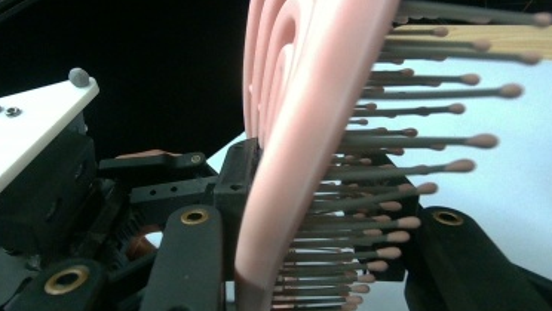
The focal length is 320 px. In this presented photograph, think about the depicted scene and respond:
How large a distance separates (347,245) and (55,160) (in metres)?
0.127

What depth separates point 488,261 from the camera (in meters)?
0.061

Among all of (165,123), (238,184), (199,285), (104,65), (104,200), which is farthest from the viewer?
(165,123)

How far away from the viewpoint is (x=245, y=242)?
62 millimetres

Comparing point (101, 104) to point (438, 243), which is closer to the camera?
point (438, 243)

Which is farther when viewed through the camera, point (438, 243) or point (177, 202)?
point (177, 202)

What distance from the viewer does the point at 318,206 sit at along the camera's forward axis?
0.069 meters

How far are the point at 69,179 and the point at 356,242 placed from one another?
0.125m

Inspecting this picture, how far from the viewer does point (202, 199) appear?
153 millimetres

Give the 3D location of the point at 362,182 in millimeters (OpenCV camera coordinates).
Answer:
(20, 6, 74)

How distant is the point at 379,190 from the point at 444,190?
0.224 meters

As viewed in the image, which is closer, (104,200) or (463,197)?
(104,200)

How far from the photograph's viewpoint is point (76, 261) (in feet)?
0.198

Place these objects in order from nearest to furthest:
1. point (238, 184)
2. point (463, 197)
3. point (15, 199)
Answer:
1. point (238, 184)
2. point (15, 199)
3. point (463, 197)

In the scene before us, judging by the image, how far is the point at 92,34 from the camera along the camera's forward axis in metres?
0.866

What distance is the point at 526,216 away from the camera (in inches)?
8.73

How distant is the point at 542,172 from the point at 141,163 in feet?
0.902

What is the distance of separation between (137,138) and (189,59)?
0.987ft

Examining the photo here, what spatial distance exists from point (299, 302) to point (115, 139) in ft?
3.421

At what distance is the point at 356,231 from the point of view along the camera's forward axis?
0.075 metres

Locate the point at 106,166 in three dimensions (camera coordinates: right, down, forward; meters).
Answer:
(-0.086, 0.006, 0.161)

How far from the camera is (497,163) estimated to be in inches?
10.27

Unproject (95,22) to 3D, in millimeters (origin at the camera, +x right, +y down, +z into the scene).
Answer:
(-493, -364, 860)
